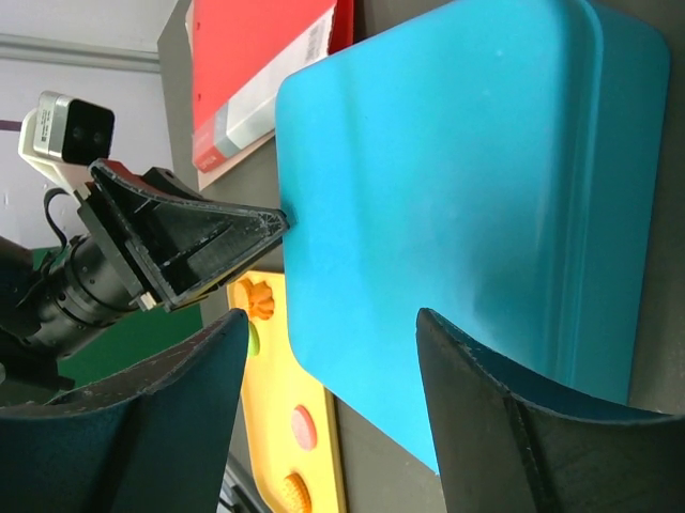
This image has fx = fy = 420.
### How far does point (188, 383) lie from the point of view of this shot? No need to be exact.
Around 9 cm

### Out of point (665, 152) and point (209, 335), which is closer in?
Point (209, 335)

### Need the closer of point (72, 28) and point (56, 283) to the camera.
Point (56, 283)

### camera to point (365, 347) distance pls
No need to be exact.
Around 21 cm

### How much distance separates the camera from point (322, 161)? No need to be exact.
Around 22 cm

